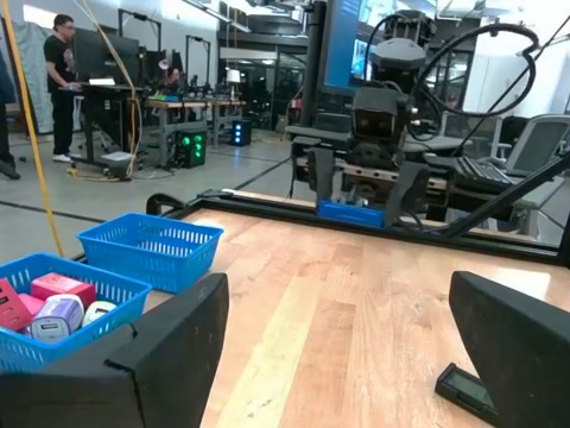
In terms of depth, which comes first from the camera: point (40, 397) or point (39, 32)? Answer in a sentence. Point (40, 397) is nearer.
In terms of depth, which comes first from the camera: point (124, 188) or point (409, 347)? Answer in a sentence. Point (409, 347) is nearer.
In terms of depth, which comes first from the camera: point (359, 408) or point (17, 138)? Answer in a sentence. Point (359, 408) is nearer.
How long would a straight line from point (409, 347) to point (124, 188) be? Tell me briefly. Somewhere around 3.569 metres.
depth from camera for point (391, 85)
Answer in a sentence. I'd estimate 0.422 metres.
